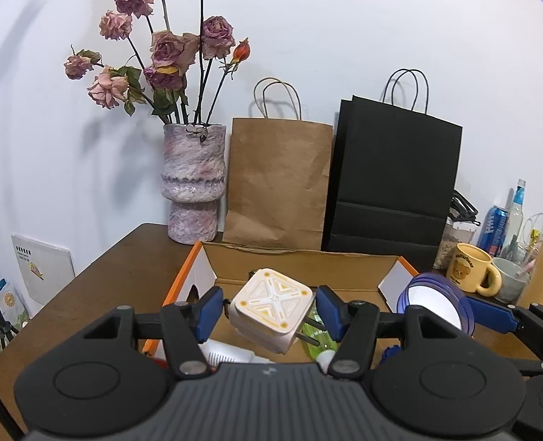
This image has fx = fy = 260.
I'd like the distance from the camera to the surface at 304,253. In mm, please.
Answer: Depth: 395 mm.
Could you estimate how far the surface at 316,148 is from the camera? In mm, please.
Answer: It's roughly 501 mm from the lens.
I'd like to know the distance between the surface at 306,15 and the surface at 316,148. In mm, please.
Answer: Roughly 323 mm.
Is the surface at 267,318 or is the surface at 218,44 the farther one from the camera?
Answer: The surface at 218,44 sits farther back.
how far the surface at 304,253 from the surface at 267,318
In mm, please.
Answer: Somewhere around 267 mm.
how far away is the surface at 306,15 from the camera in this shot
In mm, please.
Answer: Depth: 452 mm.
